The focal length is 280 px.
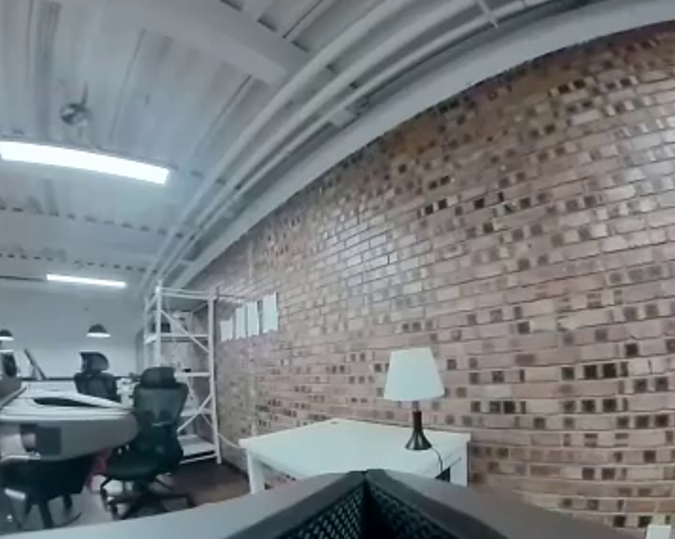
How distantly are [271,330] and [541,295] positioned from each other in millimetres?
1845

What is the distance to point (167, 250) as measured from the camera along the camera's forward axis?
380.5 cm

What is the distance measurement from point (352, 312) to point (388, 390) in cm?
68.4

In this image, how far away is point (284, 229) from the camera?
2301mm

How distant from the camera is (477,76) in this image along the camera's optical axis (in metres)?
1.292

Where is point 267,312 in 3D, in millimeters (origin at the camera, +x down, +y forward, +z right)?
(339, 2268, -568)

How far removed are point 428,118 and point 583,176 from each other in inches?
34.32

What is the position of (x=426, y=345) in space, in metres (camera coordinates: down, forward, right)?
(0.333, 1.207, 0.400)

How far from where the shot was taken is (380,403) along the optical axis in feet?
4.303

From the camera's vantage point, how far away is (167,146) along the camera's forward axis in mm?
2487

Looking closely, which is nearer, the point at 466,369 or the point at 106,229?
the point at 466,369

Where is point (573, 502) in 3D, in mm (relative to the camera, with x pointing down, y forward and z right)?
(784, 590, 839)

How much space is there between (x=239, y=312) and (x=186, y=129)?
1.717m

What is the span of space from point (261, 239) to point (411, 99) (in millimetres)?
1632

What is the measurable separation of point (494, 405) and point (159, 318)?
3002 millimetres

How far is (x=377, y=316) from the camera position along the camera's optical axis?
144.8 cm

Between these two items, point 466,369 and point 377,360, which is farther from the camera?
point 377,360

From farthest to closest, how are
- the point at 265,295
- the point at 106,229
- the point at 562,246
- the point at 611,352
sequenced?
the point at 106,229, the point at 265,295, the point at 562,246, the point at 611,352

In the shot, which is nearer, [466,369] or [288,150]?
[466,369]

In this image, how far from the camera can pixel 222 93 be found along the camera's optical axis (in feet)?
6.700

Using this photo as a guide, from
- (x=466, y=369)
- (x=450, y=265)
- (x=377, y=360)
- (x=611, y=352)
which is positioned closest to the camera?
(x=611, y=352)

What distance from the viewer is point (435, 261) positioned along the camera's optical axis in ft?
4.157

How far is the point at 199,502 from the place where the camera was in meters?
1.687
